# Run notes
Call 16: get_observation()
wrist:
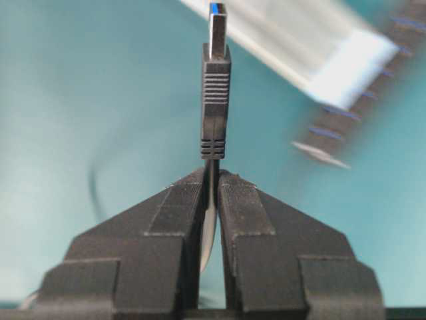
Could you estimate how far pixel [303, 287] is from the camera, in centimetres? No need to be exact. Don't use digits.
eight centimetres

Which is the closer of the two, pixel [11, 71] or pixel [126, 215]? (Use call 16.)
pixel [126, 215]

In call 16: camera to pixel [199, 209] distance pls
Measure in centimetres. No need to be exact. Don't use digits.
thirteen centimetres

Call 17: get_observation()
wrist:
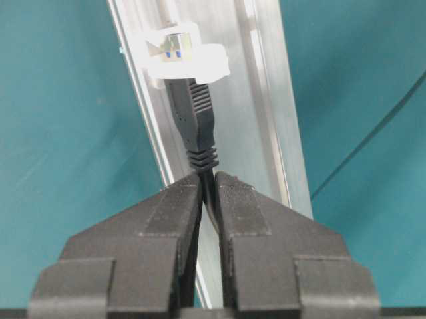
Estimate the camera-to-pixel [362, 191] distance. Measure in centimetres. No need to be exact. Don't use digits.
twenty-four centimetres

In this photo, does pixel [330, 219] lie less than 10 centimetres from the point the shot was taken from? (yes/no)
no

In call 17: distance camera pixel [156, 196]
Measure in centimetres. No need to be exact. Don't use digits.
twelve centimetres

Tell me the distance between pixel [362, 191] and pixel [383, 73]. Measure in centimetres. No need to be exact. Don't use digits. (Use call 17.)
seven centimetres

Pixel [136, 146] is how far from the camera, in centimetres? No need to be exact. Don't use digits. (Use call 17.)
nineteen centimetres

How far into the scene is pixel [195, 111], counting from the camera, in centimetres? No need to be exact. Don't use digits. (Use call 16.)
thirty-six centimetres

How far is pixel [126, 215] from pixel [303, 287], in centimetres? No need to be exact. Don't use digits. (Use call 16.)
five centimetres

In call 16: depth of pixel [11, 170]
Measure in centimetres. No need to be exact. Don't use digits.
thirty-six centimetres

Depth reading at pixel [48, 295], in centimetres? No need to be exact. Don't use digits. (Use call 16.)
eight centimetres

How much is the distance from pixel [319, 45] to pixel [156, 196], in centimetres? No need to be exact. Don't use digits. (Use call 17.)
twelve centimetres

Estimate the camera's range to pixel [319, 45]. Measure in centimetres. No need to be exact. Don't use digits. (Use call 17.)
twenty centimetres

